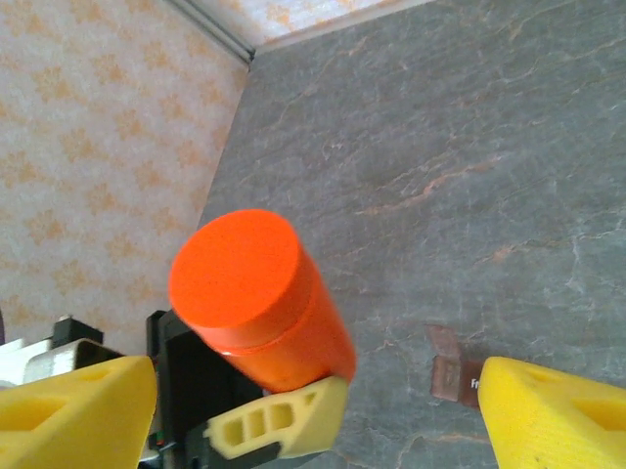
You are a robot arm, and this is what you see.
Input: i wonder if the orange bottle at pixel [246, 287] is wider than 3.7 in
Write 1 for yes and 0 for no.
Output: 0
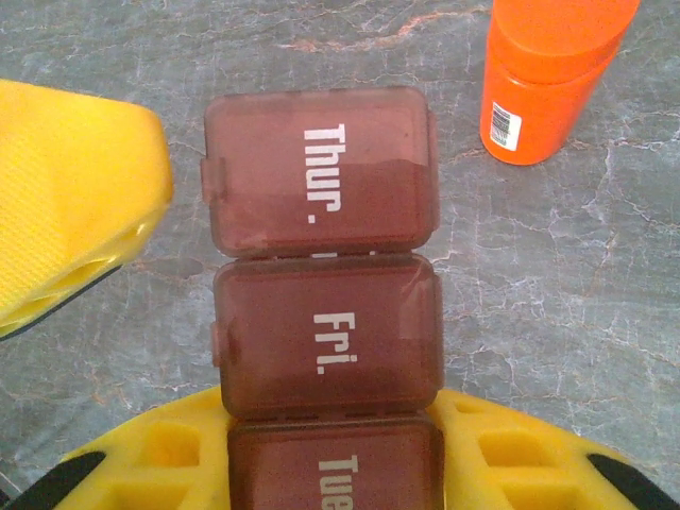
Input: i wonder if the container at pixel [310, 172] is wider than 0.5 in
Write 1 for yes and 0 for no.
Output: 1
